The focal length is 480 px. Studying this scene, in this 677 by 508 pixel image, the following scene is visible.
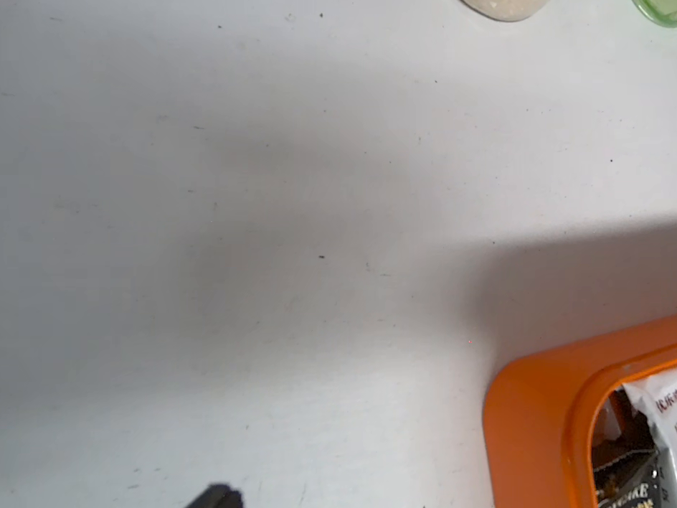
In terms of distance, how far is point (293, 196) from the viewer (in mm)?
179

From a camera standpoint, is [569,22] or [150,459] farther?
[569,22]

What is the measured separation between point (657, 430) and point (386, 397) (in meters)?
0.100

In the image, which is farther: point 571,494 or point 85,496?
point 85,496

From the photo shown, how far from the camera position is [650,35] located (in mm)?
222

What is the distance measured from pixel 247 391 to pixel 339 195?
6.8 centimetres

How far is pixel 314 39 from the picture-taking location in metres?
0.188

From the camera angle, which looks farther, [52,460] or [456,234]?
[456,234]

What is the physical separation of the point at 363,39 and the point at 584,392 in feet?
0.479

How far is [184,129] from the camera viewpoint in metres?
0.176

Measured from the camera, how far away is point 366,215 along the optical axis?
183mm

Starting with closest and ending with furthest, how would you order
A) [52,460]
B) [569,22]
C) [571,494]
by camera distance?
[571,494] < [52,460] < [569,22]

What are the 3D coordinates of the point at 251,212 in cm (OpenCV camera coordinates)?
(-2.7, -1.4, 17.6)

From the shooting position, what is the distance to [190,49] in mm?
180

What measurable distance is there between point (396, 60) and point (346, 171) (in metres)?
0.049

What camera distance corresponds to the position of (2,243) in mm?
164

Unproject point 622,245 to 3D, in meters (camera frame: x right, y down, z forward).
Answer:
(0.132, -0.003, 0.202)

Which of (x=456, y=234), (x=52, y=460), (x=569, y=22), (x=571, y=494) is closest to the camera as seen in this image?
(x=571, y=494)

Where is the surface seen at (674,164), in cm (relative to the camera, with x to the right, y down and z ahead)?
(17.2, -4.3, 21.4)

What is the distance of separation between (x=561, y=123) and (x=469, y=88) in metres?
0.048

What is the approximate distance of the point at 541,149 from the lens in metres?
0.200

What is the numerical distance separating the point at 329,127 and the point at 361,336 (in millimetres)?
72

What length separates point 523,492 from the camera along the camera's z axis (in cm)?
15.1
